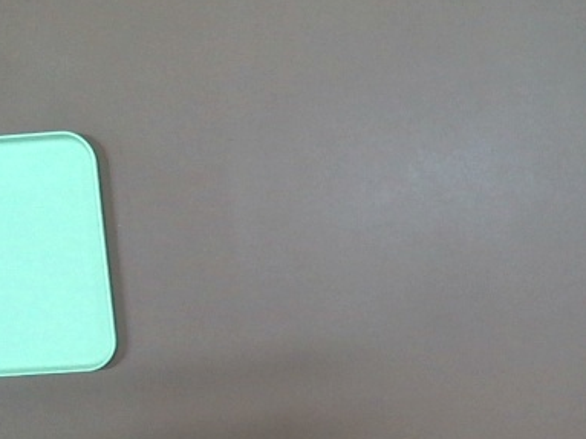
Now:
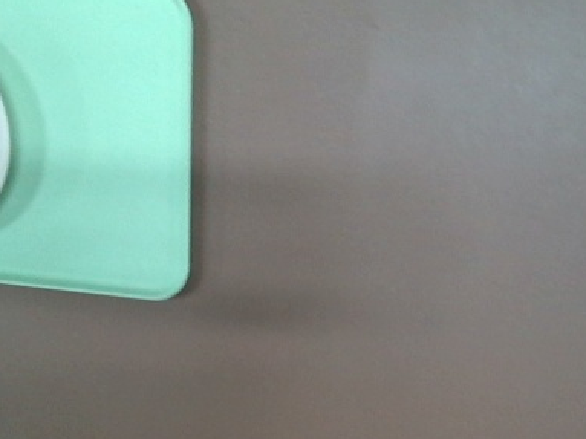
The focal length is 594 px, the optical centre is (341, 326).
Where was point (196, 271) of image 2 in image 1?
[123, 343]
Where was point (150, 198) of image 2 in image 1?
[79, 290]
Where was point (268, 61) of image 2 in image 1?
[156, 176]
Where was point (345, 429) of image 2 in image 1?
out of view
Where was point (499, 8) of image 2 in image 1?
[314, 114]
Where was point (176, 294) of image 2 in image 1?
[109, 364]
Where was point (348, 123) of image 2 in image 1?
[221, 209]
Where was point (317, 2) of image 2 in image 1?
[185, 130]
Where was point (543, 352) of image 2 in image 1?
[409, 359]
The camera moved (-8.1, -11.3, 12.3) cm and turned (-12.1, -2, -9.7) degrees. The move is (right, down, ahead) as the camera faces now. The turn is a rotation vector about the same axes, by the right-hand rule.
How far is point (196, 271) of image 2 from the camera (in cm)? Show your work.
Same point in image 1: (123, 343)
Lens distortion: small
With the camera's turn undone = (123, 343) rotated by (12.1, 2, 9.7) degrees = (152, 181)
Parallax in y = 181 − 271 = -90 px
Pixels from centre = 181 − 326 = -145 px
Depth = (focal length × move down − pixels from centre × move ahead) ÷ parallax = (594 × (-11.3) − (-145) × 12.3) ÷ (-90) = (-6712.2 − (-1783.5)) ÷ (-90) = -4928.7 ÷ (-90) = 54.8 cm
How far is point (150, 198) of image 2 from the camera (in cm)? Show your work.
Same point in image 1: (79, 290)
Lens distortion: small
With the camera's turn undone = (79, 290) rotated by (12.1, 2, 9.7) degrees = (113, 119)
Parallax in y = 119 − 198 = -79 px
Pixels from centre = 119 − 326 = -207 px
Depth = (focal length × move down − pixels from centre × move ahead) ÷ parallax = (594 × (-11.3) − (-207) × 12.3) ÷ (-79) = (-6712.2 − (-2546.1)) ÷ (-79) = -4166.1 ÷ (-79) = 52.7 cm
